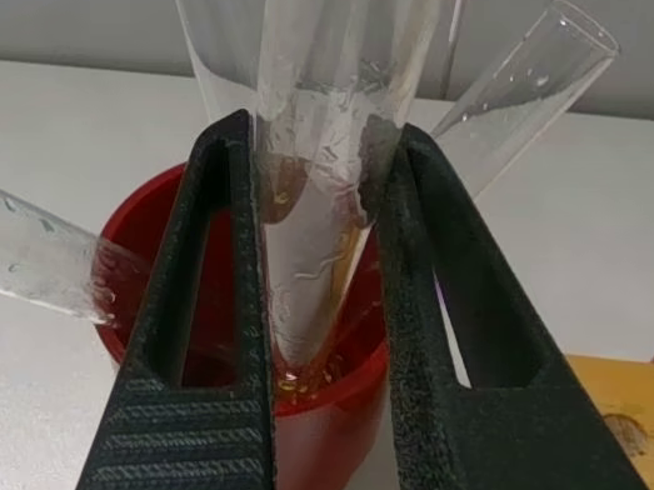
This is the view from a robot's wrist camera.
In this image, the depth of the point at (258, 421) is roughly 80 millimetres.
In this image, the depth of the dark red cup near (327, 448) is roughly 207 millimetres.
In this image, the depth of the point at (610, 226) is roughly 344 millimetres.
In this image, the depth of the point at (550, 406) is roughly 82 millimetres.
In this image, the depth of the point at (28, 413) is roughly 277 millimetres.
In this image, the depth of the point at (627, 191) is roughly 356 millimetres.
